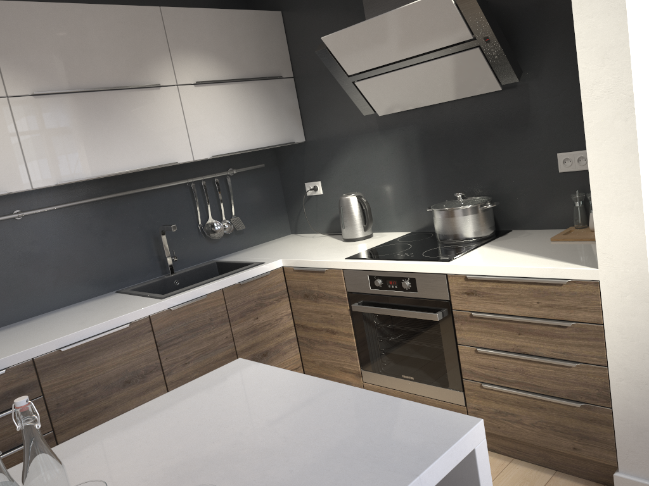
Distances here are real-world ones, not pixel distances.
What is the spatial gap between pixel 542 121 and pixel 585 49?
2.53ft

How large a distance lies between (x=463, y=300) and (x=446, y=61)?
1.06 metres

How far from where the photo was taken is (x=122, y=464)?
1.16 metres

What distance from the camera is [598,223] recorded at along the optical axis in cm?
182

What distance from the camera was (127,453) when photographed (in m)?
1.20

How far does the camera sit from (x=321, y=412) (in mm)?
1219

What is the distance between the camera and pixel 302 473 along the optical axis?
3.30ft

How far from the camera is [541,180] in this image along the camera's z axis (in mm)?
2540

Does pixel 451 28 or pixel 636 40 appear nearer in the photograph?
pixel 636 40

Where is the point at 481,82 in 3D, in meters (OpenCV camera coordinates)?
(0.70, -0.72, 2.51)

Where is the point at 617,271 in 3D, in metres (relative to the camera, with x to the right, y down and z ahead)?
(0.95, 0.09, 1.82)

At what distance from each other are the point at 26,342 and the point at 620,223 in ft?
7.40

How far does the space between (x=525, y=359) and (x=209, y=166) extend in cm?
216

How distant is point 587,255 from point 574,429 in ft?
2.11

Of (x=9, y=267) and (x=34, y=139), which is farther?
(x=9, y=267)

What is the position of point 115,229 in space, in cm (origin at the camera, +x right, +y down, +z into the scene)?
(-113, -7, 303)

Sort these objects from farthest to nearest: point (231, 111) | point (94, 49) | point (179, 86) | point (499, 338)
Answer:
point (231, 111) → point (179, 86) → point (94, 49) → point (499, 338)

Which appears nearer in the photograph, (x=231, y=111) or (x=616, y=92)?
(x=616, y=92)

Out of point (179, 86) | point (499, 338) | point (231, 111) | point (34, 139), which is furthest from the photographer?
point (231, 111)

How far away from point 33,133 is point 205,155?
2.83ft

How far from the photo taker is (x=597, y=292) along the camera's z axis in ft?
6.18

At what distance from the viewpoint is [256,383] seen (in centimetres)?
144

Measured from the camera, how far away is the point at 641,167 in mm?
1704
